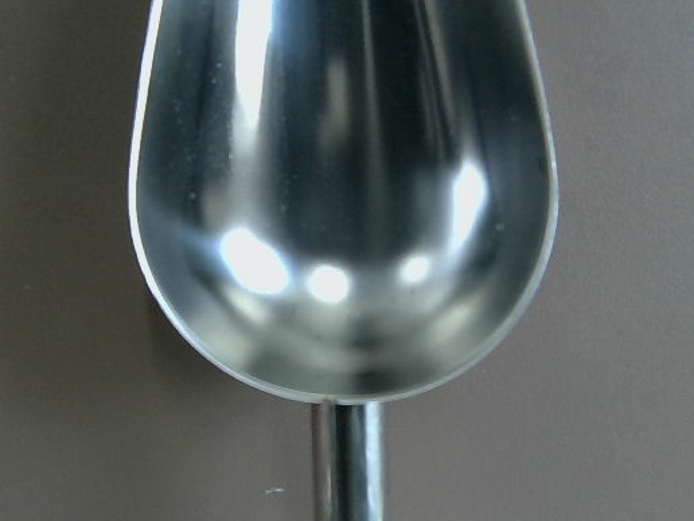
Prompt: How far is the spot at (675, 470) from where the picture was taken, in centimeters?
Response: Approx. 20.4 centimeters

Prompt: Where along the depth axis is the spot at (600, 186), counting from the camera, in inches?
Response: Approx. 7.5 inches

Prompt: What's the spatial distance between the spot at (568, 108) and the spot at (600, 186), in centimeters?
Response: Approx. 2.5 centimeters

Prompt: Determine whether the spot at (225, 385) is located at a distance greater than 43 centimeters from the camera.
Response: Nope

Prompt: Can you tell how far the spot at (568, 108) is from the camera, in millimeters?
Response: Approx. 186 millimeters

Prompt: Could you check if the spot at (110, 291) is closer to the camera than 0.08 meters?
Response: Nope

